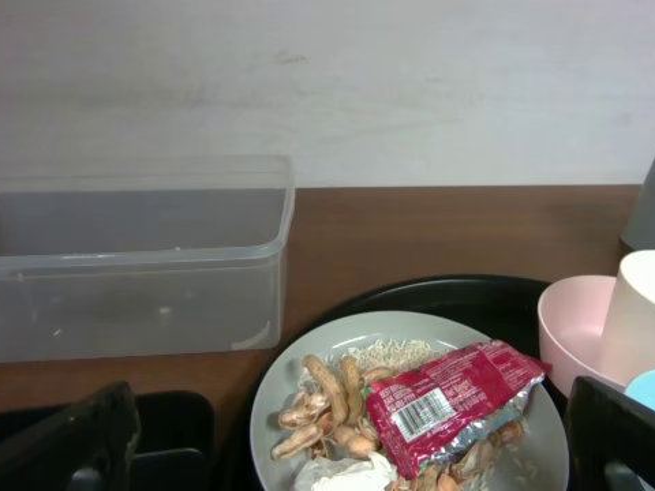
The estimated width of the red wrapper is 0.05 metres.
